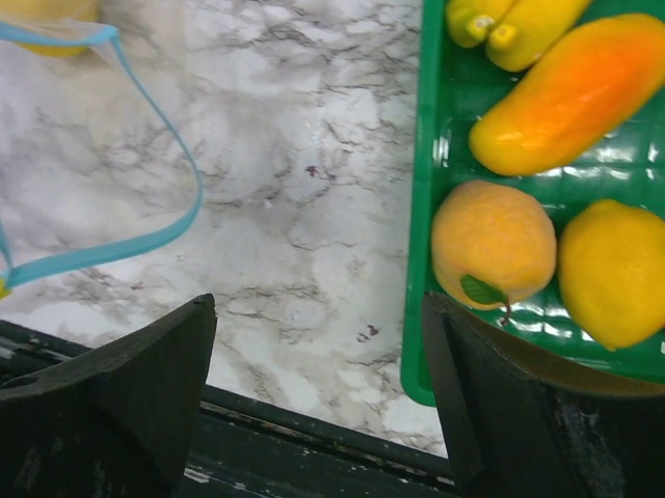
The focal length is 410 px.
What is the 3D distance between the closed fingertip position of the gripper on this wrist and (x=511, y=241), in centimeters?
12.6

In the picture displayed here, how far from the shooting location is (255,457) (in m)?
0.38

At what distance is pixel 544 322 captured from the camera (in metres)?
0.29

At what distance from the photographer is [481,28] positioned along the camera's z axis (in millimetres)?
200

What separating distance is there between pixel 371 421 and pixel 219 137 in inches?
10.57

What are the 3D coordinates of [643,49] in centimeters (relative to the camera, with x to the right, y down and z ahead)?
(16.4, -10.8, 21.4)

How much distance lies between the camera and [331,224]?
0.32 metres

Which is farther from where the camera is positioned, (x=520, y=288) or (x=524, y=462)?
(x=520, y=288)

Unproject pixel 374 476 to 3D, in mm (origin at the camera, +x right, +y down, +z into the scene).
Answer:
(34, 196, 351)

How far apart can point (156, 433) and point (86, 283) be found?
1.150 ft

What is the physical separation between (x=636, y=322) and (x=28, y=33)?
332mm

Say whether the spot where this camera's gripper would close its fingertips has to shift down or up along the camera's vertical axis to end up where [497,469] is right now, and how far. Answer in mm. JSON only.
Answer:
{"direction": "down", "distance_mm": 25}

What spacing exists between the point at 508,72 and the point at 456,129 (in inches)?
1.93

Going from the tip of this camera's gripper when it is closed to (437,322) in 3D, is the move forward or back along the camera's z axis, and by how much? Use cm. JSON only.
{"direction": "back", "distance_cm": 2.3}

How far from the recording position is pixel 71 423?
68 mm

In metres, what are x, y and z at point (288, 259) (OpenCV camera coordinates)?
(-0.039, 0.007, 0.336)

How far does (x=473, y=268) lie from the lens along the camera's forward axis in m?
0.23

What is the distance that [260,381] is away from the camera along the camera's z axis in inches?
14.23

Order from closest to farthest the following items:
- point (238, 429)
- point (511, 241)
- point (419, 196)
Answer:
point (511, 241) → point (419, 196) → point (238, 429)

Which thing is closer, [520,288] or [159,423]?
[159,423]

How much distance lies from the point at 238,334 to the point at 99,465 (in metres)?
0.29

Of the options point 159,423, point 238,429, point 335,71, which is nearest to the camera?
point 159,423

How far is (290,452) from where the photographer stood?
36.7 cm

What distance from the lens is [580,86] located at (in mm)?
220

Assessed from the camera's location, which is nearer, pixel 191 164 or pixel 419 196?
pixel 419 196

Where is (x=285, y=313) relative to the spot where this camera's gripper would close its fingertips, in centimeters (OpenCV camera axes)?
(-3.7, 3.3, 19.6)

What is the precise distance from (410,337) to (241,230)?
16.8 cm
